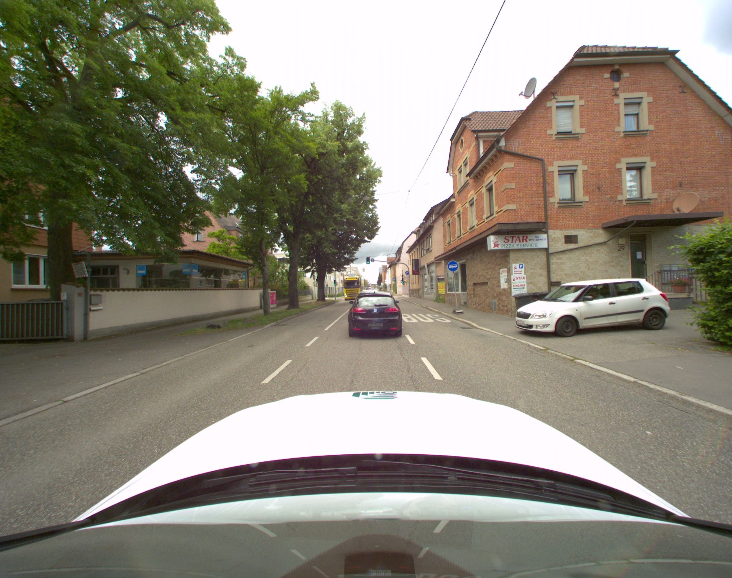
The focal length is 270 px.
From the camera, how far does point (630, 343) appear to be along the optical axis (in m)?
6.27

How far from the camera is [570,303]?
25.4 feet

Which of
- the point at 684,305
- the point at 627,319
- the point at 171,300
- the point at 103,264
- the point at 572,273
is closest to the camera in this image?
the point at 684,305

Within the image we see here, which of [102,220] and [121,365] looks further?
[102,220]

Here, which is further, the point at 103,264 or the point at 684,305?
the point at 103,264

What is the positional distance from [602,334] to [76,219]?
1421 centimetres

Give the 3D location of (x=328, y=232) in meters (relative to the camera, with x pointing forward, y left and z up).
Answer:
(21.52, 3.35, 4.29)

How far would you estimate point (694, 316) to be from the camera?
5.88m

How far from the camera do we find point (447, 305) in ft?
67.9

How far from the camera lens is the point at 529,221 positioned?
12060mm

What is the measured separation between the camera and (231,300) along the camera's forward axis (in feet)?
62.6

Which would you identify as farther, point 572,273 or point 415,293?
point 415,293

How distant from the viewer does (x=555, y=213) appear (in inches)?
478

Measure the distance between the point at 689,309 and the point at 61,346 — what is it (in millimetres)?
16395

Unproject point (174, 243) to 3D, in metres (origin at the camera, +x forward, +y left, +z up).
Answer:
(10.87, 7.79, 1.70)

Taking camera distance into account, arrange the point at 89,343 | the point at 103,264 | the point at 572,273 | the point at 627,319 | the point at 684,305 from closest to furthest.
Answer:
1. the point at 684,305
2. the point at 627,319
3. the point at 89,343
4. the point at 572,273
5. the point at 103,264

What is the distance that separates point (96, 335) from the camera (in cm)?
973

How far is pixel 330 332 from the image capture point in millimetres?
9821

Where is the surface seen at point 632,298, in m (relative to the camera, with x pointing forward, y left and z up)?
(7.65, -7.30, -0.30)

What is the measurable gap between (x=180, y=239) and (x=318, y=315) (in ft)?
28.7

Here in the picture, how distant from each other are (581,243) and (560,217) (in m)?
1.47

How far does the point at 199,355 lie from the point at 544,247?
13431mm

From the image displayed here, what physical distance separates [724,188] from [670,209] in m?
2.51
